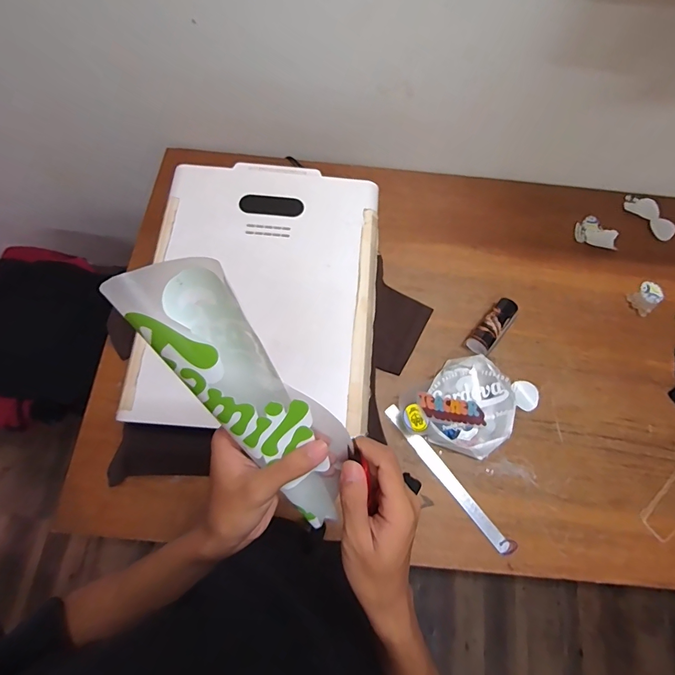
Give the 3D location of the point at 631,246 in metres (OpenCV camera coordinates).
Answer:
(0.719, -0.221, 0.977)

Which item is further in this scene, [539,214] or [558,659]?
[558,659]

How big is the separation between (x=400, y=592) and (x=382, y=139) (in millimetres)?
1007

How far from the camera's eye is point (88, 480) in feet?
2.414

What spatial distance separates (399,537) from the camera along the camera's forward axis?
0.291 meters

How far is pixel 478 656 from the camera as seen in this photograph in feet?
4.425

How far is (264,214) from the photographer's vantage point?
0.764m

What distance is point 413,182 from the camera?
1041mm

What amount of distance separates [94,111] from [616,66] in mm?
1586

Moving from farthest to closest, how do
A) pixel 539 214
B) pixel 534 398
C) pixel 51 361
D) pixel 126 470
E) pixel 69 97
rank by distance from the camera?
pixel 69 97 > pixel 51 361 > pixel 539 214 > pixel 534 398 > pixel 126 470

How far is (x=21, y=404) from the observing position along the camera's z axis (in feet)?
3.302

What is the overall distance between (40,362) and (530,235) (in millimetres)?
1380

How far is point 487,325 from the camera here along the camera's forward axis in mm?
858

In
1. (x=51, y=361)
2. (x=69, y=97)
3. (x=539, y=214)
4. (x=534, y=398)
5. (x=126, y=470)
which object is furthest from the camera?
(x=69, y=97)

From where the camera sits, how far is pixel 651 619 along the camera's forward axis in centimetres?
141.4

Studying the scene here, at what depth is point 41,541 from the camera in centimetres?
136.6

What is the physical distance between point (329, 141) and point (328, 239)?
0.426m

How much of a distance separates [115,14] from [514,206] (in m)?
1.268

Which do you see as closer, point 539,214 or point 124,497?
point 124,497

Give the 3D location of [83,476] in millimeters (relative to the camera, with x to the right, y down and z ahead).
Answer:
(-469, 257, 736)

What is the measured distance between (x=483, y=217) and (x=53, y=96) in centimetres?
142.8

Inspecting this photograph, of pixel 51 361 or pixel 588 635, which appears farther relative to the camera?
pixel 588 635

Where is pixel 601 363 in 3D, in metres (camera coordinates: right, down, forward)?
(0.573, 0.056, 0.866)
